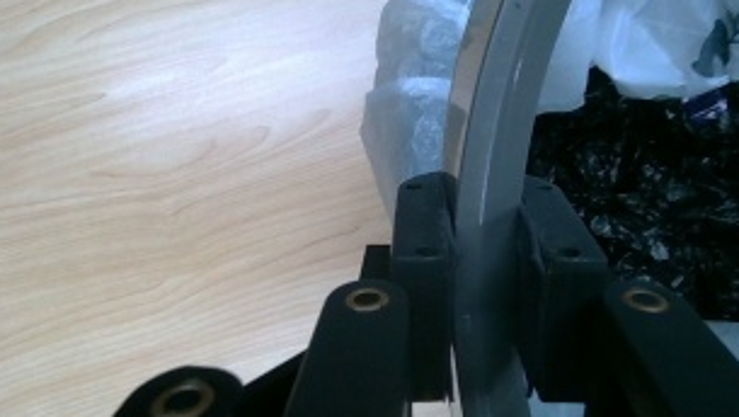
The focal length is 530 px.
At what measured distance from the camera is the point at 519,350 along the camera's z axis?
0.090 m

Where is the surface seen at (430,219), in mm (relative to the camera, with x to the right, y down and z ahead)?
(10, 2, 89)

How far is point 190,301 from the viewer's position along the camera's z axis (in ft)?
1.391

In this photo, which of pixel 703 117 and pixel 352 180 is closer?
pixel 703 117

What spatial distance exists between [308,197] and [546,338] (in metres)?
0.350

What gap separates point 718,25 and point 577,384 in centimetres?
15.0

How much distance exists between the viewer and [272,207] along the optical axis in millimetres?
420

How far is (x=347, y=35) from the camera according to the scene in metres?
0.418

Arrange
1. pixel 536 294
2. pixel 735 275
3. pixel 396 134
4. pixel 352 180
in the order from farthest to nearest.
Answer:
pixel 352 180, pixel 735 275, pixel 396 134, pixel 536 294

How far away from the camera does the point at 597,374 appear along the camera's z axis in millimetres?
74

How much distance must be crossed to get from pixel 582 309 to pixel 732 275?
0.242 m

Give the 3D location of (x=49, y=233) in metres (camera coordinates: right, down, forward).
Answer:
(-0.245, 0.019, 0.432)

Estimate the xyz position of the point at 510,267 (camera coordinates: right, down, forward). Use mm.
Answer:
(25, 10, 91)

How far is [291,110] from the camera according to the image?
42.0 cm

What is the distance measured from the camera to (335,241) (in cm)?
41.7

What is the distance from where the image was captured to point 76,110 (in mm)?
431

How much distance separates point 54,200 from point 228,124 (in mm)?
146

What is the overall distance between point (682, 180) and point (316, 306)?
0.273 meters

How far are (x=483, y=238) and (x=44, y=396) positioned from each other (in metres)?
0.454

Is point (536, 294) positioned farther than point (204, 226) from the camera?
No

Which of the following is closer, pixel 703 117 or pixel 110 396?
pixel 703 117

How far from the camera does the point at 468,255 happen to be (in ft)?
0.294

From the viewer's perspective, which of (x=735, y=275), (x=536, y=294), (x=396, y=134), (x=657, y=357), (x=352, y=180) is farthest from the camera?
(x=352, y=180)
